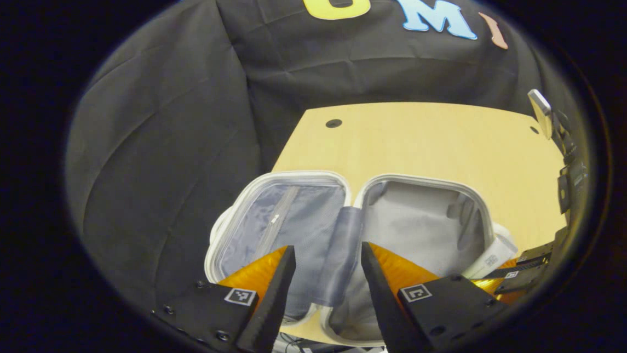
### Compare the depth of the point at (213,178) and the point at (195,105); which is closer to the camera?
point at (195,105)

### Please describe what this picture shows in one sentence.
A wide-angle view from a gripper with black and orange fingers shows an open case with a grey lining on a light wooden table, with dark fabric and colourful letters behind it.

### Identify whichever of the point at (266,214) and the point at (204,153) lies farther from the camera.
point at (204,153)

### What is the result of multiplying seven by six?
Seven multiplied by six is forty-two.

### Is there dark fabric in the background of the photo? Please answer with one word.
Yes

### How much distance separates the camera from the wooden desk at (439,142)? In millimetres, please. Just the number.
397

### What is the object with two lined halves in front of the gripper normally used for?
It is normally used for storing and carrying belongings.

